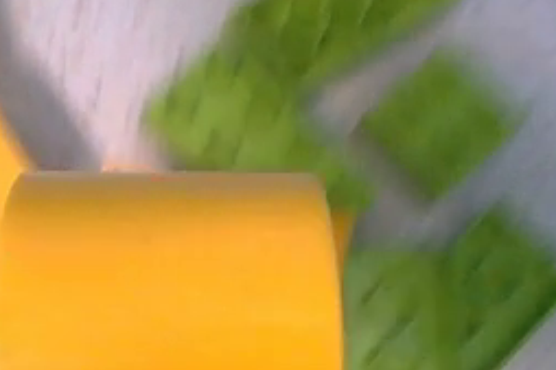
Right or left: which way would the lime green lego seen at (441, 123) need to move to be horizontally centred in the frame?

left

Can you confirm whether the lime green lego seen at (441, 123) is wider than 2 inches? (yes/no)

No.

